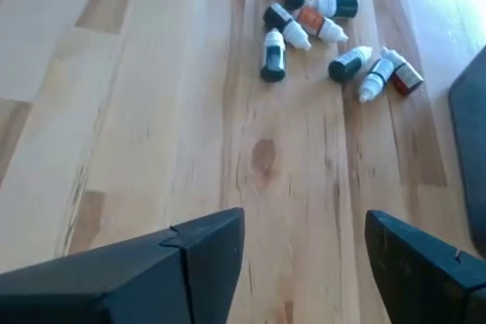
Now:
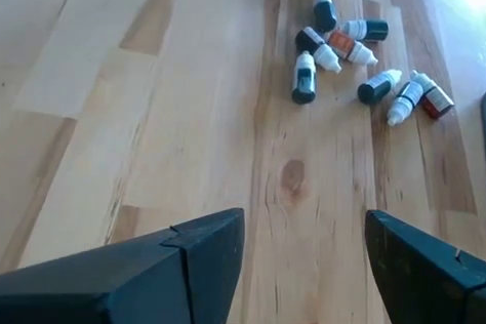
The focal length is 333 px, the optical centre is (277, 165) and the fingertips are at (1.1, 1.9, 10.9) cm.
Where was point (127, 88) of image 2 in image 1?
[86, 68]
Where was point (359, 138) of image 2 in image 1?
[331, 116]
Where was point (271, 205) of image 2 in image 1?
[242, 186]
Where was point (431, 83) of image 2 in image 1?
[401, 60]
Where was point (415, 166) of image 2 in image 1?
[387, 142]
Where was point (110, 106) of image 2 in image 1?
[68, 88]
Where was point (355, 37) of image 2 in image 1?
[324, 14]
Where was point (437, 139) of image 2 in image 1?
[408, 115]
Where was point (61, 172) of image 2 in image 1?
[16, 158]
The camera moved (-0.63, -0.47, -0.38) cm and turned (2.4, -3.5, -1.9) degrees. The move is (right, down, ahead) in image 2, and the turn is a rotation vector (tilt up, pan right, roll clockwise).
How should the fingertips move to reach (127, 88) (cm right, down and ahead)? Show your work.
In image 1: (86, 68)
Lens distortion: small, but the point shifts too little to triangulate reliably
Depth ≈ 24.8 cm
Right of the camera = (x − centre x) × depth ÷ focal length = (127 − 277) × 24.8 ÷ 333 = -11.2 cm
Down from the camera = (y − centre y) × depth ÷ focal length = (88 − 165) × 24.8 ÷ 333 = -5.7 cm
From the fingertips = (right, down, depth) − fingertips = (-11.2, -5.7, 24.8) − (1.1, 1.9, 10.9) = (-12.3, -7.6, 13.9) cm
Between the fingers? no
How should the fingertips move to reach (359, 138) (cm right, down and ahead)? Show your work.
In image 1: (331, 116)
Lens distortion: small
Without the rotation = (331, 116) rotated by (-2.4, 3.5, 1.9) degrees = (353, 132)
Disparity in x = 353 − 359 = -6 px, too small to triangulate
Depth ≈ 27.1 cm
Right of the camera = (x − centre x) × depth ÷ focal length = (359 − 277) × 27.1 ÷ 333 = 6.7 cm
Down from the camera = (y − centre y) × depth ÷ focal length = (138 − 165) × 27.1 ÷ 333 = -2.2 cm
From the fingertips = (right, down, depth) − fingertips = (6.7, -2.2, 27.1) − (1.1, 1.9, 10.9) = (5.6, -4.1, 16.2) cm
Between the fingers? no
